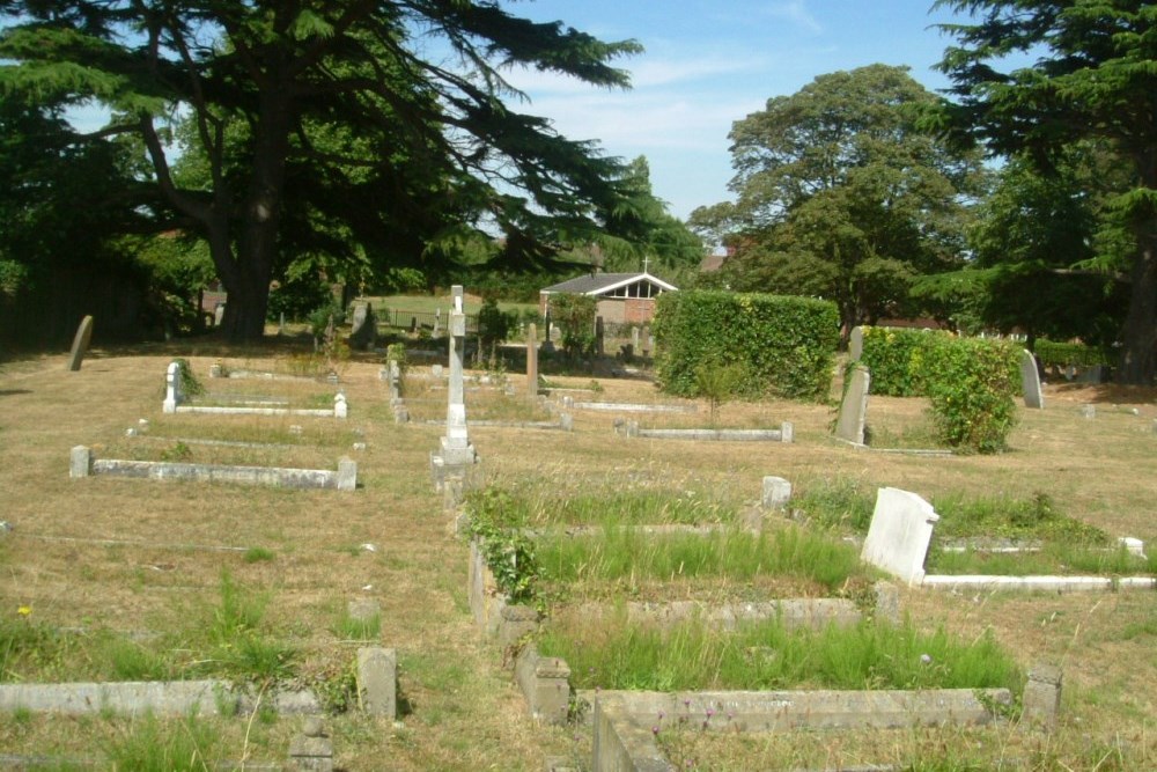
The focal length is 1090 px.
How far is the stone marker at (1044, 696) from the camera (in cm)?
544.5
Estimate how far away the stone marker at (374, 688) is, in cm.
523.8
